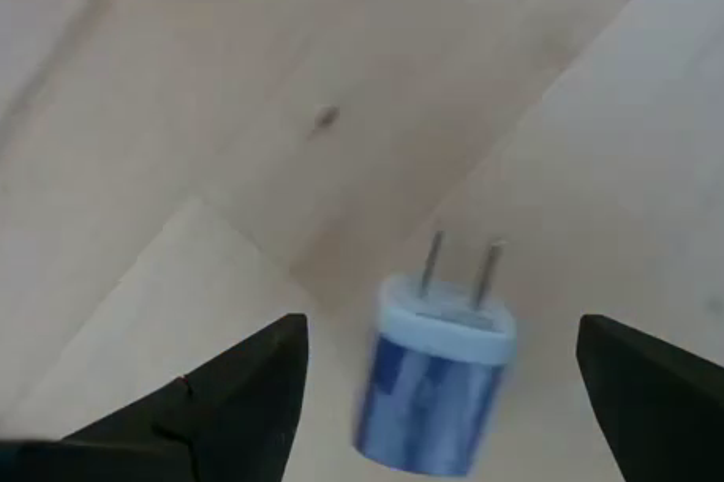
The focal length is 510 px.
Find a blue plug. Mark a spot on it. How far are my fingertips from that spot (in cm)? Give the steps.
Where the fingertips would meet: at (442, 332), depth ≈ 11.0 cm
Blue plug: at (435, 378), depth ≈ 9.9 cm
Ahead = object depth - fingertip depth = 9.9 - 11.0 = -1.1 cm
Right of the fingertips ≈ -0.2 cm
Down from the fingertips ≈ 0.7 cm
Straight-line distance = √(ahead² + right² + down²) = √((-1.1)² + (-0.2)² + 0.7²) = 1.3 cm
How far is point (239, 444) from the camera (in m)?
0.072
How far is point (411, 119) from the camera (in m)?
0.116
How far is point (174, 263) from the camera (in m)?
0.128
